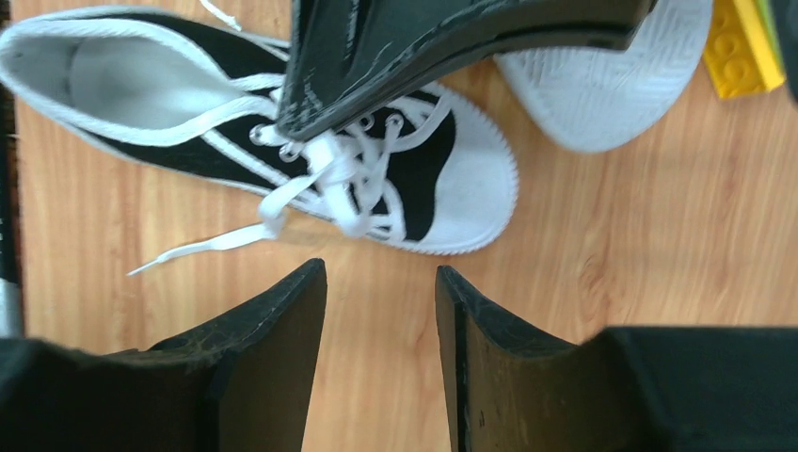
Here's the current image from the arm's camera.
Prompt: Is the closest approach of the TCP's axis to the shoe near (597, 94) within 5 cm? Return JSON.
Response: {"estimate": false}

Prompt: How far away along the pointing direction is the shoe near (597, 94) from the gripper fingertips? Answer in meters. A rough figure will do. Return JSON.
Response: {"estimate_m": 0.10}

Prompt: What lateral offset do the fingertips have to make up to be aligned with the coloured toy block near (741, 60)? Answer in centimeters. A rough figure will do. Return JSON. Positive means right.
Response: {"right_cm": 20}

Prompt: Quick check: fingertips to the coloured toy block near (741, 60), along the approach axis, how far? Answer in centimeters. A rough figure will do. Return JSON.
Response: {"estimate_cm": 14}

